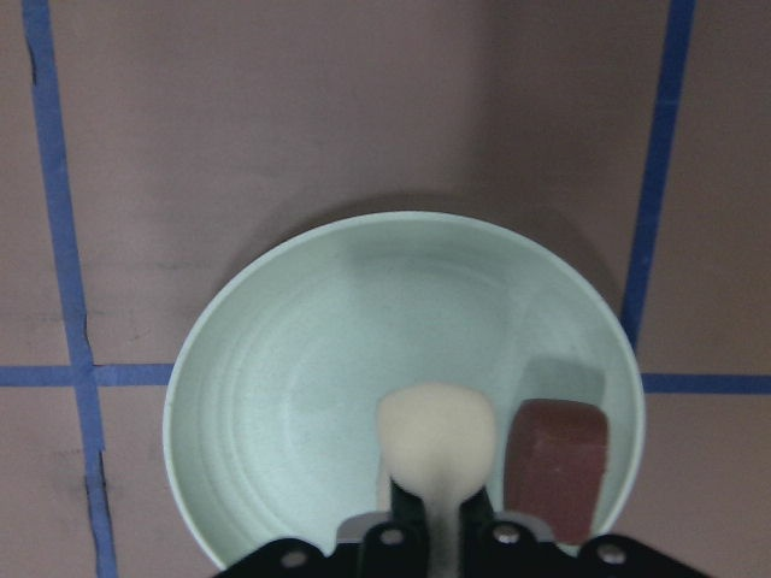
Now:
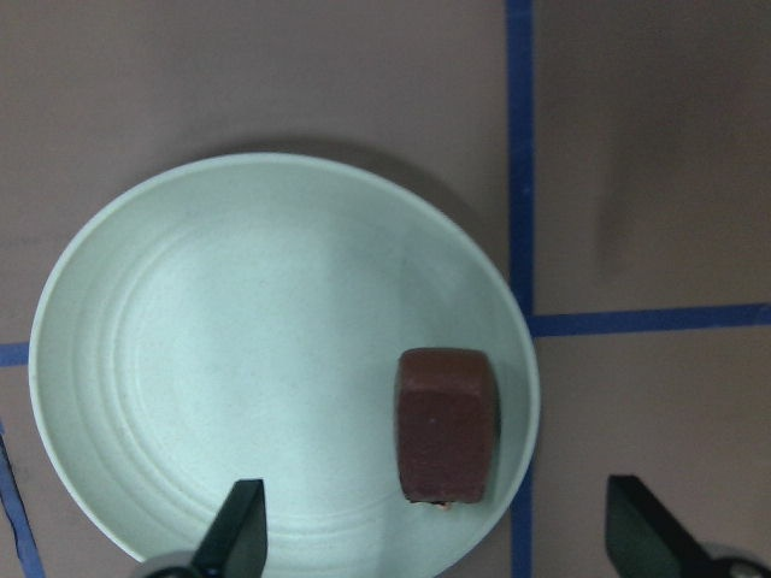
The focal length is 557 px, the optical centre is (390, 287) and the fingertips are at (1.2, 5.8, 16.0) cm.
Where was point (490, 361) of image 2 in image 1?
[605, 416]
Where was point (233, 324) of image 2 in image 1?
[356, 361]
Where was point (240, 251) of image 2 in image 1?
[374, 294]
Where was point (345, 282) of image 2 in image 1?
[468, 330]
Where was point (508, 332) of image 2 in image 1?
[623, 391]
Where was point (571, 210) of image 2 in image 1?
[683, 281]
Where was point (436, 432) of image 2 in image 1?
[558, 480]
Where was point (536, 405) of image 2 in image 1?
[639, 458]
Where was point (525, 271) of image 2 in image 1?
[634, 332]
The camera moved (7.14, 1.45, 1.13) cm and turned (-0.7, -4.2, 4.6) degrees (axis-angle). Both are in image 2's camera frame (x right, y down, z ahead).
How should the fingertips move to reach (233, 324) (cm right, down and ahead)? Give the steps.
Match in image 1: (356, 361)
Lens distortion: small
Corrected for the turn = (356, 361) rotated by (0.7, 4.2, -4.6) degrees = (403, 355)
Disparity in x = 403 - 233 = 170 px
Pixels from centre = 403 - 390 = 13 px
Depth = (focal length × move right - pixels from centre × move ahead) / disparity = (557 × 7.14 - 13 × 1.13) / 170 = (3976.98 - 14.69) / 170 = 3962.29 / 170 = 23.3 cm
Right of the camera = (x - centre x) × depth / focal length = (233 - 390) × 23.3 / 557 = -6.6 cm
Down from the camera = (y - centre y) × depth / focal length = (324 - 287) × 23.3 / 557 = 1.5 cm
From the fingertips = (right, down, depth) - fingertips = (-6.6, 1.5, 23.3) - (1.2, 5.8, 16.0) = (-7.8, -4.3, 7.3) cm
Between the fingers? no
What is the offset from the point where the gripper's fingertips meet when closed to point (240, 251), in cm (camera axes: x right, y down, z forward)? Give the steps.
Match in image 1: (374, 294)
Lens distortion: small
Corrected for the turn = (374, 294) rotated by (0.7, 4.2, -4.6) degrees = (415, 287)
Disparity in x = 415 - 240 = 175 px
Pixels from centre = 415 - 390 = 25 px
Depth = (focal length × move right - pixels from centre × move ahead) / disparity = (557 × 7.14 - 25 × 1.13) / 175 = (3976.98 - 28.25) / 175 = 3948.73 / 175 = 22.6 cm
Right of the camera = (x - centre x) × depth / focal length = (240 - 390) × 22.6 / 557 = -6.1 cm
Down from the camera = (y - centre y) × depth / focal length = (251 - 287) × 22.6 / 557 = -1.5 cm
From the fingertips = (right, down, depth) - fingertips = (-6.1, -1.5, 22.6) - (1.2, 5.8, 16.0) = (-7.3, -7.3, 6.6) cm
Between the fingers? no
